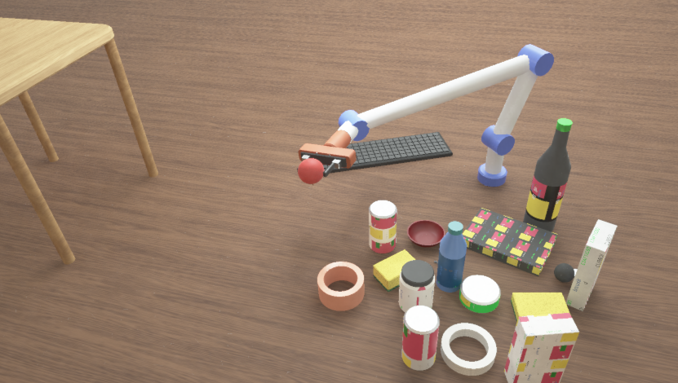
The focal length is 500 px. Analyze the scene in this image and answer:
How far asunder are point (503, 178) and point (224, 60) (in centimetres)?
138.5

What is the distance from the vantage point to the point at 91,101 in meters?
1.98

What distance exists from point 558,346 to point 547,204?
17.21 inches

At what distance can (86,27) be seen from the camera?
1.29m

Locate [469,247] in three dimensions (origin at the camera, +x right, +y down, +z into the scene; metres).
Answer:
(0.319, 0.137, 1.231)

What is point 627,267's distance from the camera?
116.5cm

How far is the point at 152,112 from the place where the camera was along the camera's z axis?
1887mm

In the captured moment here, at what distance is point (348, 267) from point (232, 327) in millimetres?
284

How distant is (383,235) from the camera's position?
3.921 ft

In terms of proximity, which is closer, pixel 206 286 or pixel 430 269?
pixel 430 269

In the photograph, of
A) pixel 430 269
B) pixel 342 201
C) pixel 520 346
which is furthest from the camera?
pixel 342 201

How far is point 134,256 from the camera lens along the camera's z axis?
1274mm

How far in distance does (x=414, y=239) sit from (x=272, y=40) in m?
1.50

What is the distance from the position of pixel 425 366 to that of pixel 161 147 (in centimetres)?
115.3

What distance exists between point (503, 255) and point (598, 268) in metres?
0.23

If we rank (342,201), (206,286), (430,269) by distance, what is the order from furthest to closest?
1. (342,201)
2. (206,286)
3. (430,269)

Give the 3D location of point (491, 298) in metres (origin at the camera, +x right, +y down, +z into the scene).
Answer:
(0.324, 0.228, 1.068)

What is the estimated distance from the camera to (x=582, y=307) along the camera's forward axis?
1.07 m

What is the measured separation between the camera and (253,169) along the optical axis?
155.3 cm

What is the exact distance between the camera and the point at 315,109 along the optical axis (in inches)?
72.43

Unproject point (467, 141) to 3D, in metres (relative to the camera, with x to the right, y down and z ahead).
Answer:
(0.412, -0.161, 1.622)

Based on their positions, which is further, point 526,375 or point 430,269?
point 430,269
